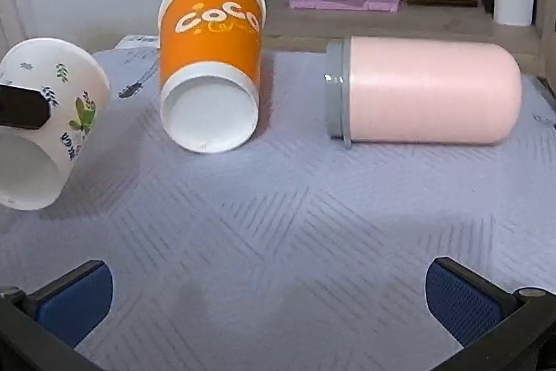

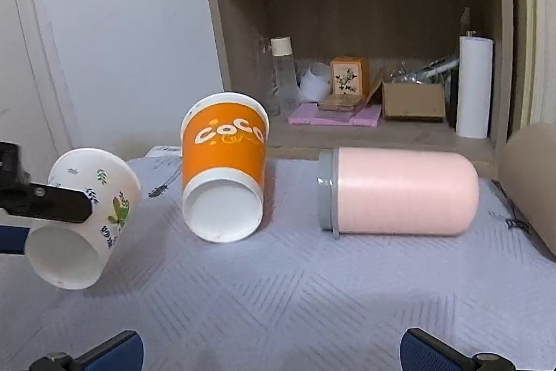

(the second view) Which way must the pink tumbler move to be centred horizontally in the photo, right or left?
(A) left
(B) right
A
